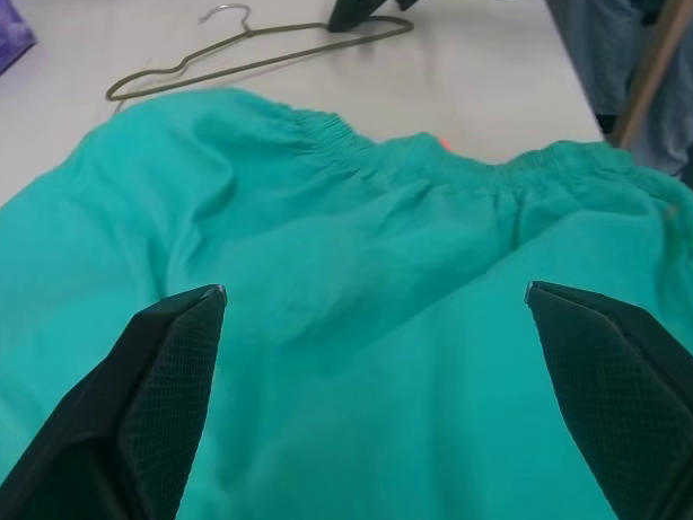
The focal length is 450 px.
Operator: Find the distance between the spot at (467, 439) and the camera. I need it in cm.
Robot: Around 16.5 cm.
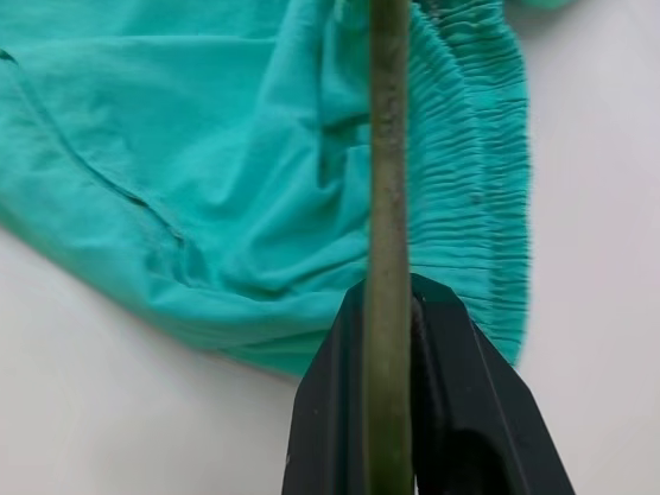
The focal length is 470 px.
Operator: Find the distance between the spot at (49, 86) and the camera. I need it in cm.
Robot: Around 13.8 cm.
